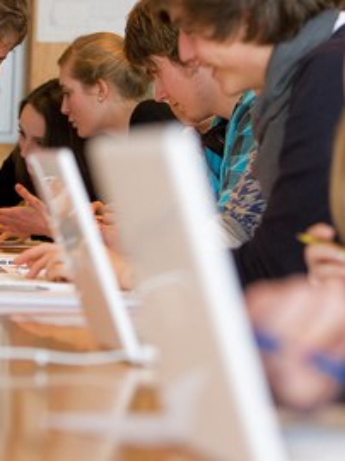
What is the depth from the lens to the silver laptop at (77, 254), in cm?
247.8
